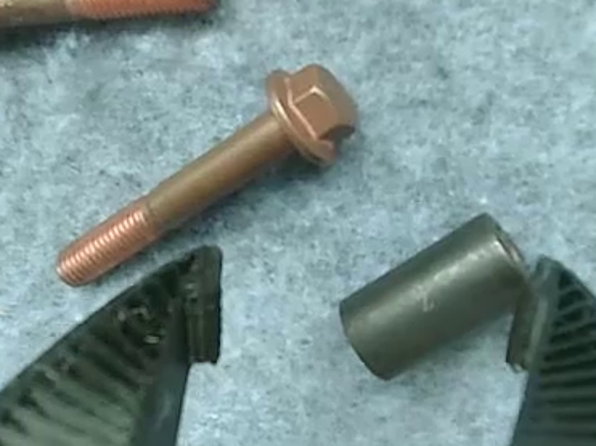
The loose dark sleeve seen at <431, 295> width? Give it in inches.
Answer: The loose dark sleeve seen at <431, 295>: about 0.6 in.
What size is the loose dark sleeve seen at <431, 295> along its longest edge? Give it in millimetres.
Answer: 34 mm, roughly.
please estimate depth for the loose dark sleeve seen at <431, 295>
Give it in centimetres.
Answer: 13.0 cm from the camera.
